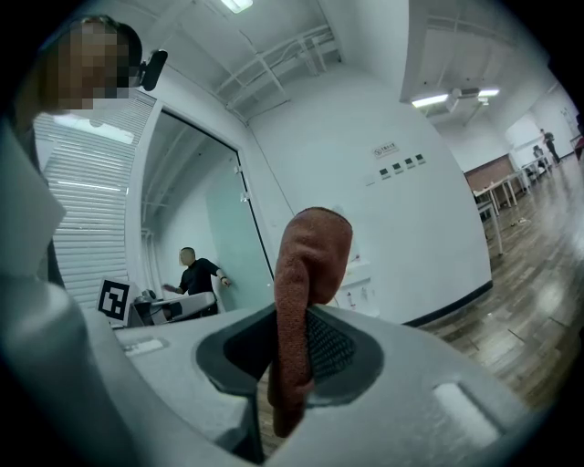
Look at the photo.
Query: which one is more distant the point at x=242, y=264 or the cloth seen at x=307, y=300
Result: point at x=242, y=264
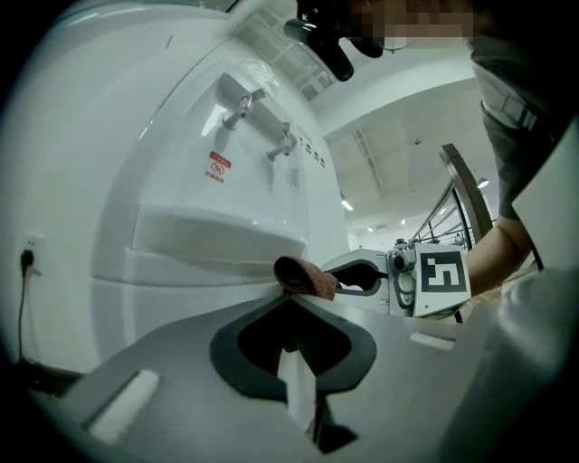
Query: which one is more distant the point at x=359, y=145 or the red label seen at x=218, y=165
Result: point at x=359, y=145
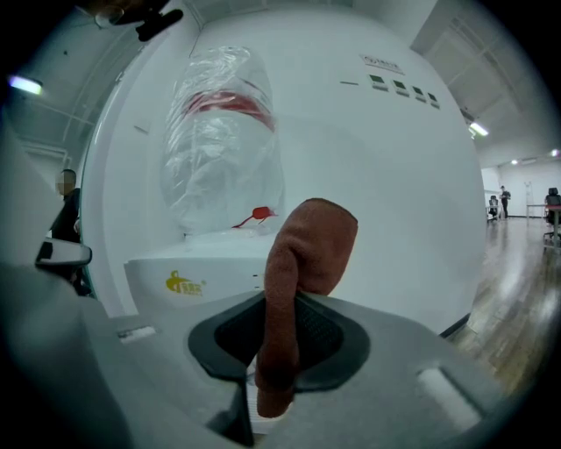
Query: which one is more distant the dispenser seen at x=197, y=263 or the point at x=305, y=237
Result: dispenser seen at x=197, y=263
